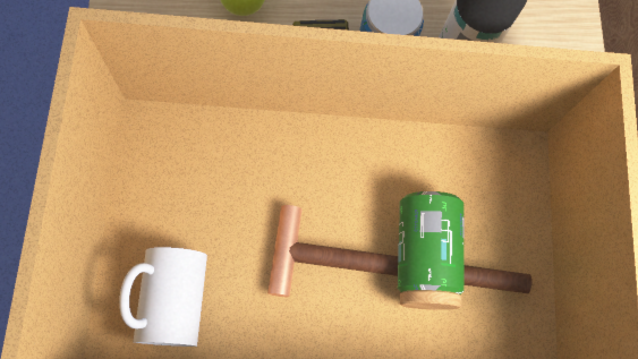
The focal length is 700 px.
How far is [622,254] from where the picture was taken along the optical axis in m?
0.72

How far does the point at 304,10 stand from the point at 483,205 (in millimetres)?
369

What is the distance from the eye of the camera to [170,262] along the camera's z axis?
81.2 centimetres

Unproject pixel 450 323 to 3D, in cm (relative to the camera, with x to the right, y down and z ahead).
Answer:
(16.4, 17.9, 88.0)

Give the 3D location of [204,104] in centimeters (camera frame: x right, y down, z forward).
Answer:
(-15.2, -10.0, 94.1)

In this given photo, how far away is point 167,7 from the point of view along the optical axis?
0.98m

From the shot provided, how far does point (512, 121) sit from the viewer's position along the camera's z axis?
3.047 ft

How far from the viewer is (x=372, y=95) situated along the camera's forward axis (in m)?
0.87

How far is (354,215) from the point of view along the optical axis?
911 millimetres

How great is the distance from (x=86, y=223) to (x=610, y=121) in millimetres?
598

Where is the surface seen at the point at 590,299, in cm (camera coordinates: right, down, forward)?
(30.5, 13.5, 78.7)

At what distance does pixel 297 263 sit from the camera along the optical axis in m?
0.89

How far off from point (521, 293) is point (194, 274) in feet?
1.34

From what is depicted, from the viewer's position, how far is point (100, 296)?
2.850 feet

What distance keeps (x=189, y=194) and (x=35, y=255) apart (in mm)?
269

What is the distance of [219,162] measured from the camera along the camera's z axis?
0.92 metres
